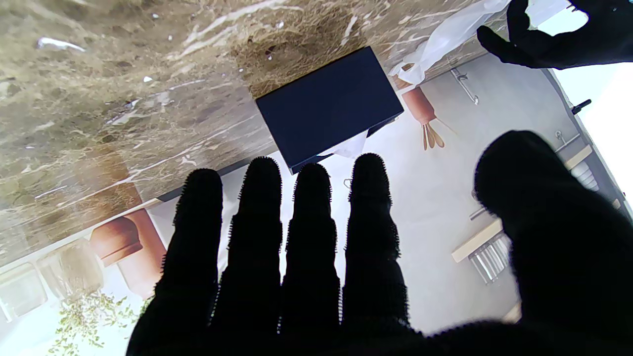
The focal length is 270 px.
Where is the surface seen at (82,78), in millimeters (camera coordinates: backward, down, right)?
(-132, -49, -111)

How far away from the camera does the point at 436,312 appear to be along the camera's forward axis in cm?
64.0

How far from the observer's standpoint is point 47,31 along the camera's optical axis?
0.331 feet

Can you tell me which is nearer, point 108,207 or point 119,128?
point 119,128

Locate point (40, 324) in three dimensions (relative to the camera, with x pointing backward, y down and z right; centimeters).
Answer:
(-45.2, 25.4, -45.8)

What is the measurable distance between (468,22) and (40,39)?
398mm

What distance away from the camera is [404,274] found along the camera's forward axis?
642mm

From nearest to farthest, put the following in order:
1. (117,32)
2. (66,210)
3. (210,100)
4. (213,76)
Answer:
(117,32) < (213,76) < (210,100) < (66,210)

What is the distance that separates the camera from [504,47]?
0.353 metres

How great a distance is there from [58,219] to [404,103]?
0.745m

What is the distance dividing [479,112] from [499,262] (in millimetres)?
422

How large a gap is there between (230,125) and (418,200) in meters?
0.550

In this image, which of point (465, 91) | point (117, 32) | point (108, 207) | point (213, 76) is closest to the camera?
point (117, 32)

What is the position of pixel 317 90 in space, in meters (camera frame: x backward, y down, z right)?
(-0.262, -0.084, 0.009)

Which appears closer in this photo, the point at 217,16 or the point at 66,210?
the point at 217,16

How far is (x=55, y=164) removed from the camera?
196 mm

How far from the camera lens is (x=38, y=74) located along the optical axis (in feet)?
0.383

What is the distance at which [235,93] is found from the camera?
0.750 ft

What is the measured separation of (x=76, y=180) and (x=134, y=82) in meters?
0.150

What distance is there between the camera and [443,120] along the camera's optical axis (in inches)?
29.69

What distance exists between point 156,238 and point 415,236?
578 mm

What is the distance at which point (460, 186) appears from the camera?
2.374 feet

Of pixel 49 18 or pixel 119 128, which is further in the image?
pixel 119 128
